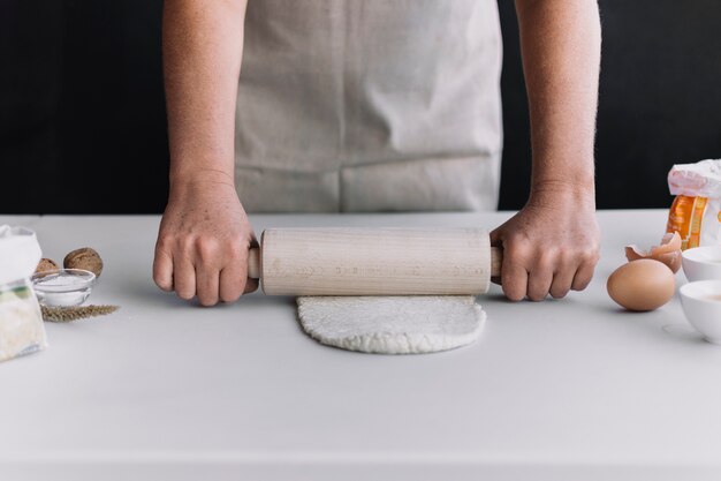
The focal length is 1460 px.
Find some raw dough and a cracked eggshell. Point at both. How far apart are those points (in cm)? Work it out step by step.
Raw dough: at (392, 323), depth: about 121.6 cm
Cracked eggshell: at (659, 252), depth: about 137.7 cm
Gap in the image plane: about 26.2 cm
Depth gap = 137.7 - 121.6 = 16.1 cm
Distance = sqrt(gap in the image plane^2 + depth gap^2) = sqrt(26.2^2 + 16.1^2) = 30.8 cm
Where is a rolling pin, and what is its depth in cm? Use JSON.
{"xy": [374, 262], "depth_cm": 128.1}
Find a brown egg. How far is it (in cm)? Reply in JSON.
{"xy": [642, 285], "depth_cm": 126.8}
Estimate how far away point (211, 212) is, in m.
1.294
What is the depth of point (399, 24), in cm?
167.3
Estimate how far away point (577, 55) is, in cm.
141.2
